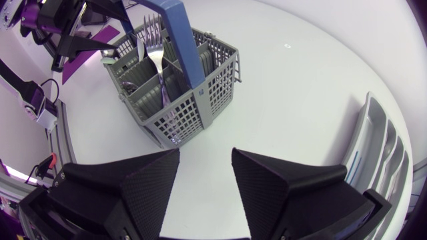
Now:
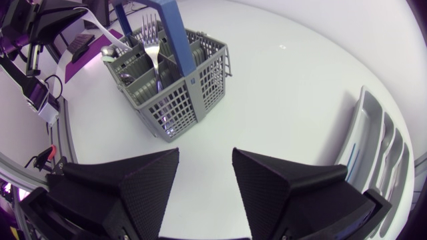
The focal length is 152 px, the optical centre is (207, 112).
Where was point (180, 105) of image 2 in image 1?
[187, 115]
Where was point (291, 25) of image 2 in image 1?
[295, 22]
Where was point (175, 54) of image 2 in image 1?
[181, 63]
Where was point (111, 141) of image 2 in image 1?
[114, 146]
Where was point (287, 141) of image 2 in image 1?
[293, 147]
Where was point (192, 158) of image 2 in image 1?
[198, 165]
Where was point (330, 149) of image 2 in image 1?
[334, 154]
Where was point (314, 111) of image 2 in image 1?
[320, 115]
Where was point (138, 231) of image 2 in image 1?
on the gripper
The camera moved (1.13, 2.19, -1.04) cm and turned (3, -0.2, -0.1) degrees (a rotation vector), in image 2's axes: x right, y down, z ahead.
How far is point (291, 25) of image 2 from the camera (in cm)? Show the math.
In image 1: (295, 22)
Lens distortion: too large to triangulate
Depth ≈ 45.8 cm
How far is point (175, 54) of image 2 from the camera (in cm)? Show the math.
In image 1: (181, 63)
Lens distortion: too large to triangulate
Depth ≈ 14.8 cm
